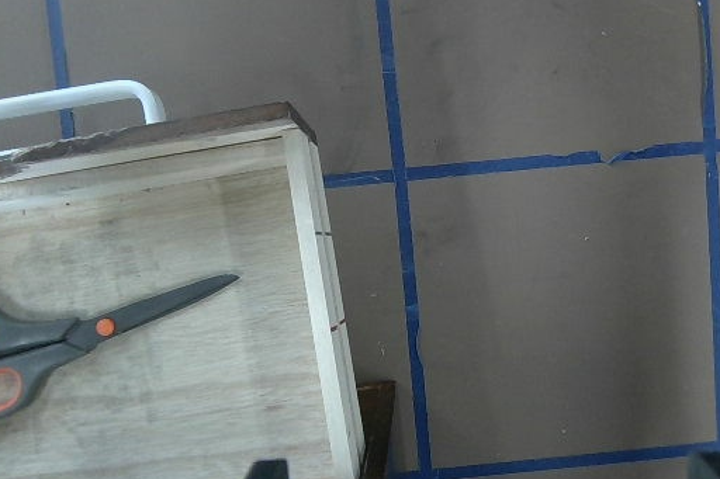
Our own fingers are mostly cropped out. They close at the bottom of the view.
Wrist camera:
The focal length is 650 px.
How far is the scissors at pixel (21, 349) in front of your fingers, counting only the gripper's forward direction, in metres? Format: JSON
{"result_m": 0.216}
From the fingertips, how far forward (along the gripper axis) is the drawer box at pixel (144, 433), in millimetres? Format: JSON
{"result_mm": 218}
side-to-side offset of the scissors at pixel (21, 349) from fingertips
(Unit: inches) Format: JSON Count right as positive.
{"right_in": -10.0}
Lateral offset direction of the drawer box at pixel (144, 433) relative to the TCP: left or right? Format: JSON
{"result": "left"}
